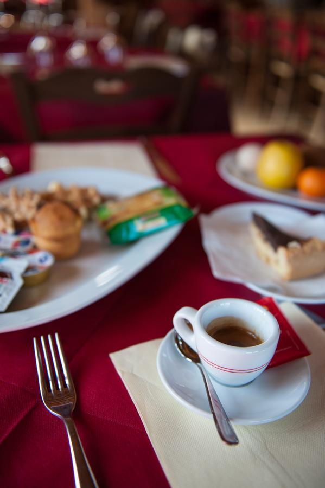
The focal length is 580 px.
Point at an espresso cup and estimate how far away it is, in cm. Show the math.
Location: (227, 354)
Edge pixels: (174, 315), (272, 357)
Apparent size = √((272 - 174)² + (357 - 315)²) = 107 px
Actual size ≈ 8.2 cm
Depth = focal length · actual size / apparent size = 580 · 8.2 / 107 = 44.4 cm
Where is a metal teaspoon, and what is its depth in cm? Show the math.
Location: (211, 393)
Edge pixels: (175, 331), (234, 443)
Apparent size = √((234 - 175)² + (443 - 331)²) = 127 px
Actual size ≈ 9.4 cm
Depth = focal length · actual size / apparent size = 580 · 9.4 / 127 = 42.9 cm
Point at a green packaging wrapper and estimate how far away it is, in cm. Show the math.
Location: (142, 214)
Edge pixels: (100, 224), (187, 204)
Apparent size = √((187 - 100)² + (224 - 204)²) = 89 px
Actual size ≈ 10.3 cm
Depth = focal length · actual size / apparent size = 580 · 10.3 / 89 = 67.1 cm
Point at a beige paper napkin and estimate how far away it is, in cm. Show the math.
Location: (92, 155)
Edge pixels: (32, 153), (148, 159)
Apparent size = √((148 - 32)² + (159 - 153)²) = 116 px
Actual size ≈ 19.0 cm
Depth = focal length · actual size / apparent size = 580 · 19.0 / 116 = 95.0 cm
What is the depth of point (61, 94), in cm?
97.5
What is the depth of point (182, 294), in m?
0.587
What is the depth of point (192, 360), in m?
0.474
